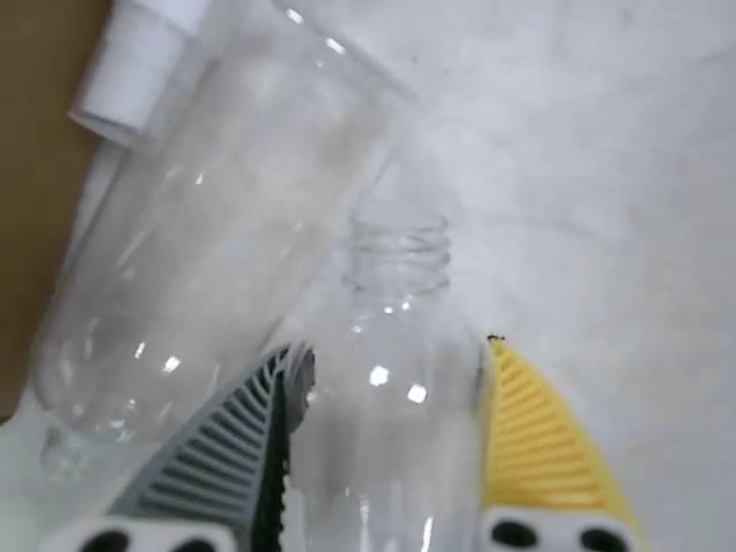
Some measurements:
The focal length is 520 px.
In the comparison between the white desk @ column 621, row 173 and the point at column 60, row 289, the closer to the camera is the white desk @ column 621, row 173.
Between the point at column 244, row 495 and the point at column 350, row 260, the more distant from the lens is the point at column 350, row 260.
From the lens, the point at column 392, row 181 is about 12.6cm away.
The camera is separated from the point at column 409, row 208 by 12.7cm.
The distance from the camera to the point at column 662, row 243 comes out to 12.2cm.
